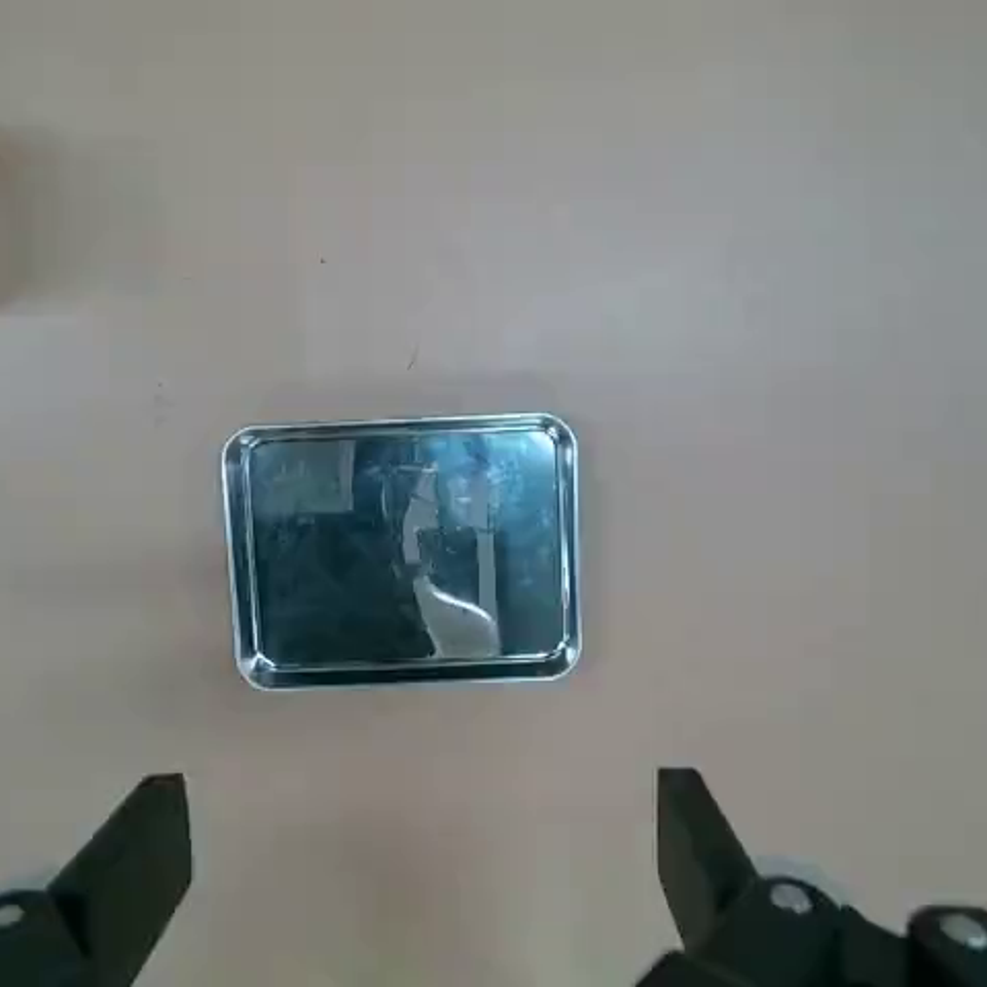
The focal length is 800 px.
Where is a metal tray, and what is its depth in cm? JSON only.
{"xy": [404, 550], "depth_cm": 61.5}
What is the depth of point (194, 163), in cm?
58.9
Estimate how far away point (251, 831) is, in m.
0.643
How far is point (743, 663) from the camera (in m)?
0.629
